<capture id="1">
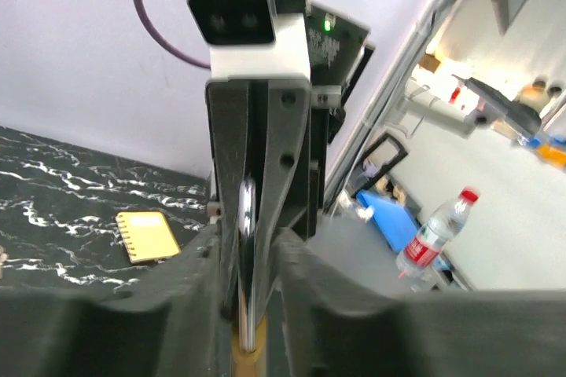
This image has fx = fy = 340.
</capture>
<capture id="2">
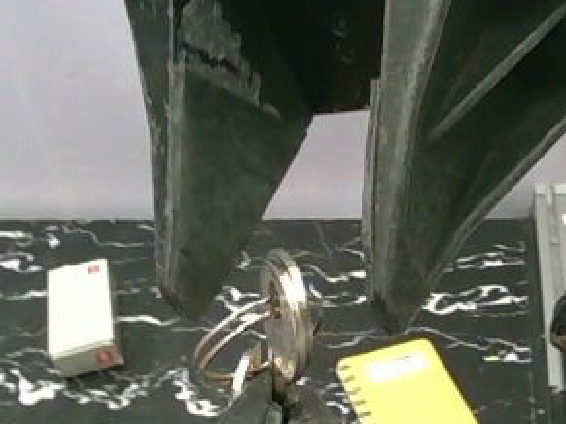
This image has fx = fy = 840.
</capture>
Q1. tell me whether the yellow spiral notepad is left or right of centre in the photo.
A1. right

